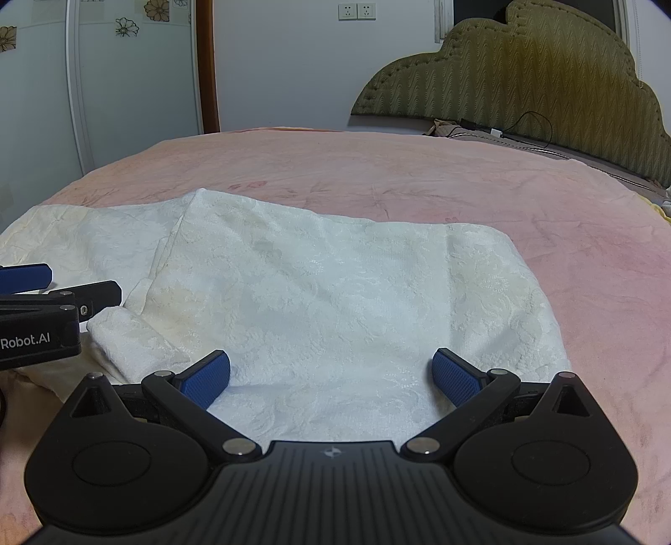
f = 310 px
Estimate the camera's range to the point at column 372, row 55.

46.2 inches.

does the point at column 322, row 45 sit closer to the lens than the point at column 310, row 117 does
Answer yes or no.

Yes.

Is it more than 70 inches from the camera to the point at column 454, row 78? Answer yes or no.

No.

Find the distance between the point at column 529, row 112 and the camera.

43.5 inches.

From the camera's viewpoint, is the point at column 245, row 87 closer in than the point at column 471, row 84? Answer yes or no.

No.

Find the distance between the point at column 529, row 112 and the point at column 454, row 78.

15.8 inches.

